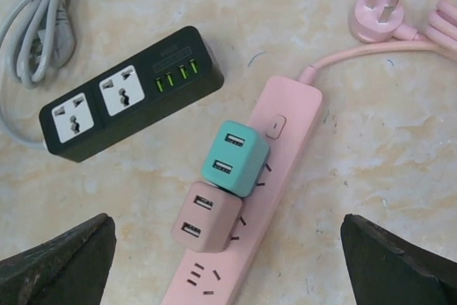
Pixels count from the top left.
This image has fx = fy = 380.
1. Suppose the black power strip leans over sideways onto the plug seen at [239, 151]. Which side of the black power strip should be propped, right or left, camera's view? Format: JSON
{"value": "right"}
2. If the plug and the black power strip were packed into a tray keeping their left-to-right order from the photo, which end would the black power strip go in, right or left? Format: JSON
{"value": "left"}
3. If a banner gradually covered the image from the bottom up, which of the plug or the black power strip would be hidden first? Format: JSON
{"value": "the plug"}
